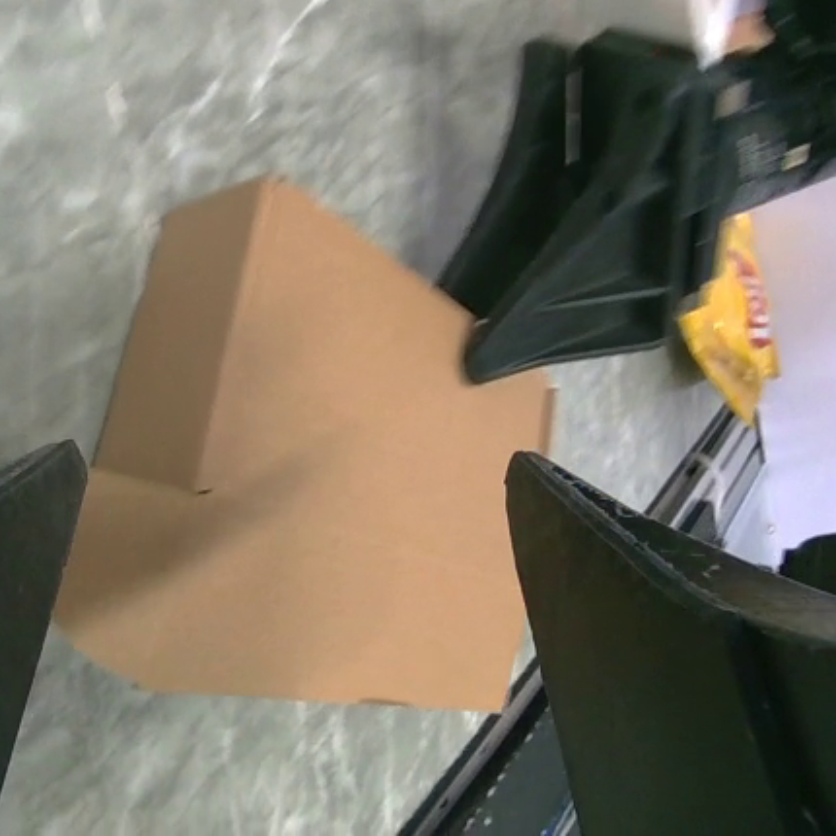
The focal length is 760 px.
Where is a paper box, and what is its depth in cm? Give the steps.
Pixel: (294, 525)
Edges: (270, 697), (384, 253)
Span in the image = sqrt((384 - 270)^2 + (697 - 253)^2) = 458 px
Real span: about 13.8 cm
Distance from the camera = focal length * real span / span in the image = 760 * 13.8 / 458 = 22.9 cm
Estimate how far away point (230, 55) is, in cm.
27.1
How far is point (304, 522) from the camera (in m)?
0.22
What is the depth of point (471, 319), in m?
0.28
